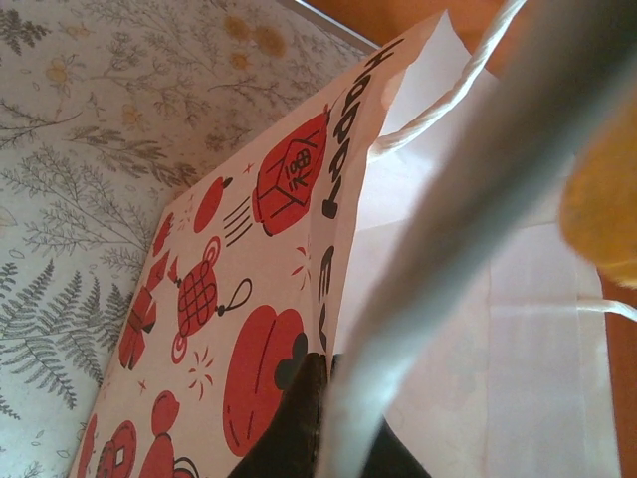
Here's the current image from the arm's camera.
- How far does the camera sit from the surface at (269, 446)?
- 5.5 centimetres
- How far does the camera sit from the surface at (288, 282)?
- 9.5 centimetres
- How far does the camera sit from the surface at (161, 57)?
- 35.2 centimetres
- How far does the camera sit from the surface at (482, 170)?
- 13.4 centimetres
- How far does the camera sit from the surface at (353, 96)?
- 9.7 centimetres
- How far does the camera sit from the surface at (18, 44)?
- 28.7 centimetres
